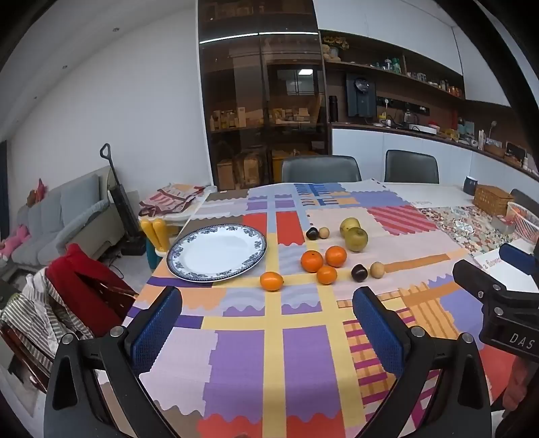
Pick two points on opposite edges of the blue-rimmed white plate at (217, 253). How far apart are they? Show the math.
Physical span ~ 21.4 cm
Opposite edges: (167, 262), (266, 243)
Apparent span = sqrt((266 - 167)**2 + (262 - 243)**2) = 101 px
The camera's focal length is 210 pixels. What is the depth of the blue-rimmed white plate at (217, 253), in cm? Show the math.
Depth = focal length * physical span / apparent span = 210 * 21.4 / 101 = 44.5 cm
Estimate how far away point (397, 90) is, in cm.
131.0
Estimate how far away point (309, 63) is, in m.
1.067
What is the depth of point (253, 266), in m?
0.393
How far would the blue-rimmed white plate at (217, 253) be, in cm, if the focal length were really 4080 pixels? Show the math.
Depth = focal length * physical span / apparent span = 4080 * 21.4 / 101 = 864.5 cm
